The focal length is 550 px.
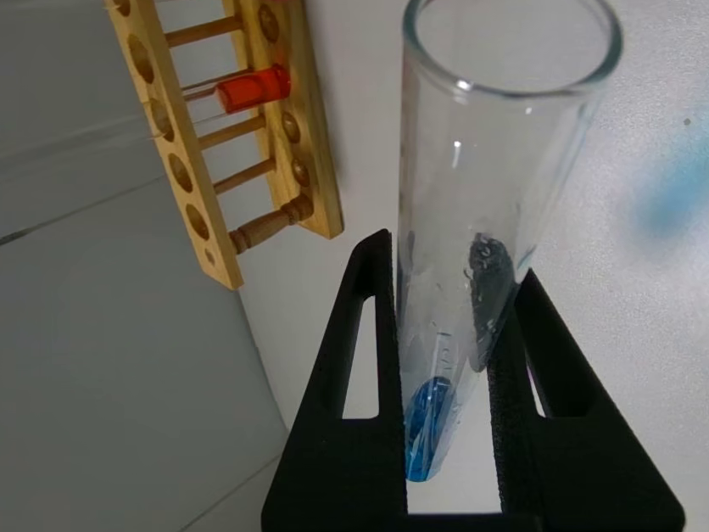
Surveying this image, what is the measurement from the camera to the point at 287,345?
57.6 centimetres

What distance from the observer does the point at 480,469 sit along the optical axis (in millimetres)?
384

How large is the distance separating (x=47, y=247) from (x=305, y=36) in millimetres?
314

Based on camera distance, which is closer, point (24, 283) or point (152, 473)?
point (24, 283)

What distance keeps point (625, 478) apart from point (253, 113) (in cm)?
33.4

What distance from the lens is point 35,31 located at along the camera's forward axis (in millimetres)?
417

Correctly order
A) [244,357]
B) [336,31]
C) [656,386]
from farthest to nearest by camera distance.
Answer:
[244,357]
[336,31]
[656,386]

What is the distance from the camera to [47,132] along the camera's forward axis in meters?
0.448

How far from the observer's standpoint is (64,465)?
551 millimetres

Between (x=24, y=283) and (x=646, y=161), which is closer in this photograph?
(x=646, y=161)

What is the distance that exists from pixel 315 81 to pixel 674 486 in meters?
0.279

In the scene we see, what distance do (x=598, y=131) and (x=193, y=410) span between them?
1.835ft

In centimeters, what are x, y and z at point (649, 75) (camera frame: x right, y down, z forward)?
(9.7, -6.3, 17.2)

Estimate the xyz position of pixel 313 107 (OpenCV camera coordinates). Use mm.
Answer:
(-23, -91, 318)

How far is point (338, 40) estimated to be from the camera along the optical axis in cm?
28.5

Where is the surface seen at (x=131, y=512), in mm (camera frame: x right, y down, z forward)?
(-247, 274, 621)

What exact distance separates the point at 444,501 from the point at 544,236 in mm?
305

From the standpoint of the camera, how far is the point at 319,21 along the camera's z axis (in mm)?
290

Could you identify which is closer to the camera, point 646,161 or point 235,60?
point 646,161

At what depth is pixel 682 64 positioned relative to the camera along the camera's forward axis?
6.42 inches

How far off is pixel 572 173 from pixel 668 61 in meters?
0.056

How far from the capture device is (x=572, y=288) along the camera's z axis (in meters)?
0.240

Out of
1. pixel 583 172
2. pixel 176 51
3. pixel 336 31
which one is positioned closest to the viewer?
pixel 583 172
